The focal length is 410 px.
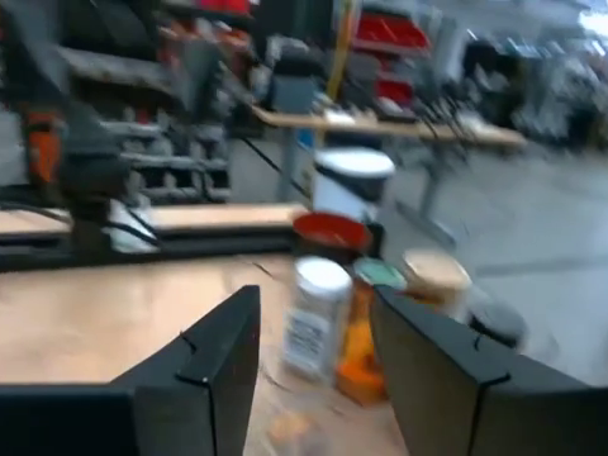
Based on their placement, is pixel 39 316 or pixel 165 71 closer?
pixel 165 71

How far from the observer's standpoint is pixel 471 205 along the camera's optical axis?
374.5 centimetres

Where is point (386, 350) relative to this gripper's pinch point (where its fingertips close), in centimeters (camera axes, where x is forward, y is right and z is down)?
(-1.6, 1.6, 0.9)

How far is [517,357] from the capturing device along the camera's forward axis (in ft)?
0.224

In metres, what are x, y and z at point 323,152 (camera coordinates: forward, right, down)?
(2.256, 0.103, -0.412)

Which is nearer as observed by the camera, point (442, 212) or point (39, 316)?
point (39, 316)

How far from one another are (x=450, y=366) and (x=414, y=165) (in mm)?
4631

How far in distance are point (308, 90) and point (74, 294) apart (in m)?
1.899

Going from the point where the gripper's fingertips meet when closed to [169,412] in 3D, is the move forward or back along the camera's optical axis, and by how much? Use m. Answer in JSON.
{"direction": "back", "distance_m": 0.068}

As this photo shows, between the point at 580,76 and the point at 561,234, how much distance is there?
3349mm

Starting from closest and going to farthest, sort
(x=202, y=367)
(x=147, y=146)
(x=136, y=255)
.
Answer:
(x=202, y=367), (x=136, y=255), (x=147, y=146)

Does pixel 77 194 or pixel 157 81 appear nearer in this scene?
pixel 157 81

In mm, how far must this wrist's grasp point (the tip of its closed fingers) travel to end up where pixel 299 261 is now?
468

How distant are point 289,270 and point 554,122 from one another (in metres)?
6.411

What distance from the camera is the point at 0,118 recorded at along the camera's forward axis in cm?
213.7

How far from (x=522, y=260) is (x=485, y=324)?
2845 millimetres

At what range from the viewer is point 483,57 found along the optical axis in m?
5.186

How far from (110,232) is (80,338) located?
16.7cm

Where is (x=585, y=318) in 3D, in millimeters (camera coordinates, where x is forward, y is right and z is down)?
(2295, 1512, 489)

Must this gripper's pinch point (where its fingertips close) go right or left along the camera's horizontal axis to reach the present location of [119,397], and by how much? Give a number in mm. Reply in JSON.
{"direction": "left", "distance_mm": 18}

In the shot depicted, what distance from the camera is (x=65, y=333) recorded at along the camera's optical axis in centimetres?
39.4

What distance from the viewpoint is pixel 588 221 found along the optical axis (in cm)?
380.4

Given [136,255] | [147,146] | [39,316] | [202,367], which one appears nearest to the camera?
[202,367]

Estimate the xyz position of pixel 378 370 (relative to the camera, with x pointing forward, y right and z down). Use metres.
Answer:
(0.365, 0.065, 0.126)

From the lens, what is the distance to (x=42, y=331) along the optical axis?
392 millimetres

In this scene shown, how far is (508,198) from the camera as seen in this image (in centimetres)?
410.2

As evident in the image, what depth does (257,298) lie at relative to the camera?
0.096 meters
